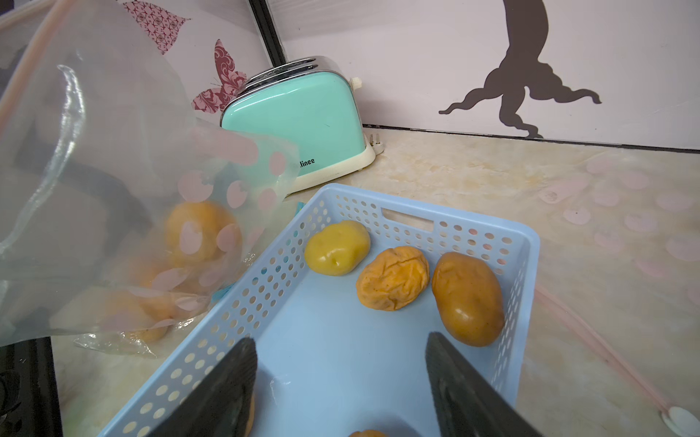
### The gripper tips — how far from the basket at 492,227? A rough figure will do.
21 cm

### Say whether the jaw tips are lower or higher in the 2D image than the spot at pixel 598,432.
higher

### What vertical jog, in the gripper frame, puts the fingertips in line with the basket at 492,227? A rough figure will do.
down by 3 cm

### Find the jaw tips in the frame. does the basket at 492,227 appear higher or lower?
higher

